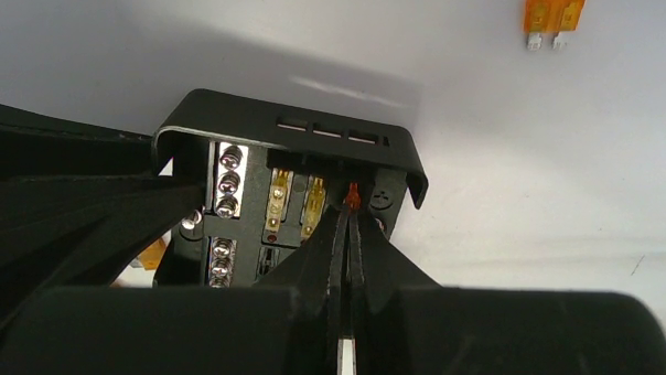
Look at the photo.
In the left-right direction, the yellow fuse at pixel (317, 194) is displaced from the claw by 0.8 cm left.
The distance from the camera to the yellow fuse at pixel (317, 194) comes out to 14.7 cm.
